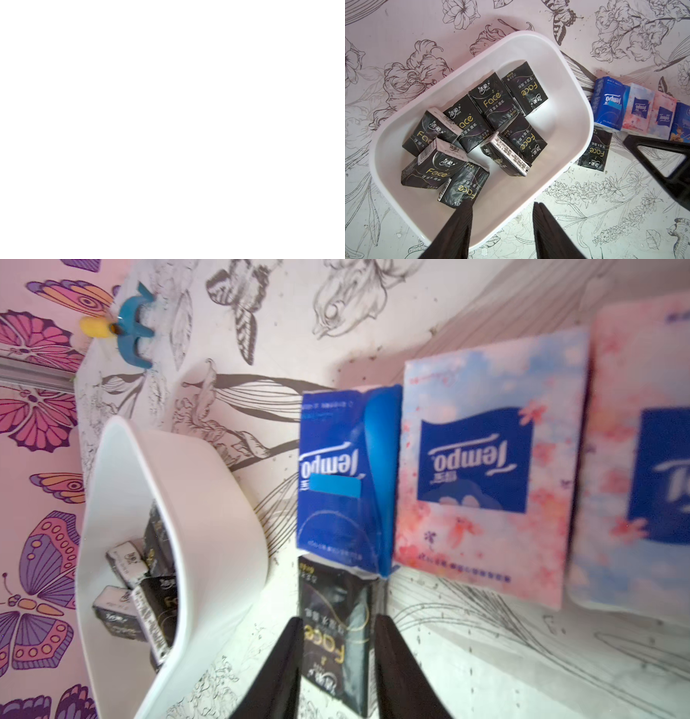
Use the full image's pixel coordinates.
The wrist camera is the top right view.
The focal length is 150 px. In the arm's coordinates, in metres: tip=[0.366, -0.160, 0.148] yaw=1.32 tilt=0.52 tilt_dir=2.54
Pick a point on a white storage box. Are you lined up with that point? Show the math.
White storage box: at (582, 105)
Going straight down, the gripper lands at: (487, 165)
Gap right in the picture ≈ 0.118 m
Gap up in the picture ≈ 0.078 m
Picture right, in the arm's axes = (cos(yaw), sin(yaw)) = (cos(1.32), sin(1.32)) = (0.248, 0.969)
Picture up, in the arm's axes = (-sin(yaw), cos(yaw)) = (-0.969, 0.248)
Move = gap right · picture right + gap up · picture up = 0.118 · (0.248, 0.969) + 0.078 · (-0.969, 0.248) = (-0.046, 0.134) m
New position = tip + move = (0.366, -0.160) + (-0.046, 0.134) = (0.320, -0.026) m
Length of the move = √((-0.046)² + 0.134²) = 0.142 m
Lined up (within 0.02 m)? 0.142 ≥ 0.02, so no
